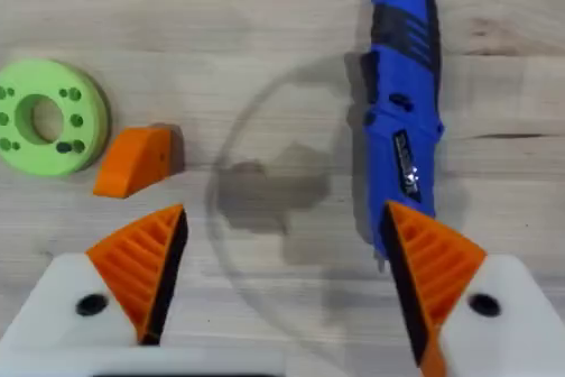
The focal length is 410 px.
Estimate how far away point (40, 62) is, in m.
0.30
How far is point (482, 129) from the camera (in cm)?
31.4
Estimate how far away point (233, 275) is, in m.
0.35
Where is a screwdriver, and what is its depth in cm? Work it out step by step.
Position in the image: (404, 123)
Edges: (365, 127), (442, 124)
Span in pixels = sqrt((442 - 365)^2 + (127 - 124)^2) = 77 px
True span: about 5.3 cm
Depth = focal length * true span / span in pixels = 410 * 5.3 / 77 = 28.2 cm
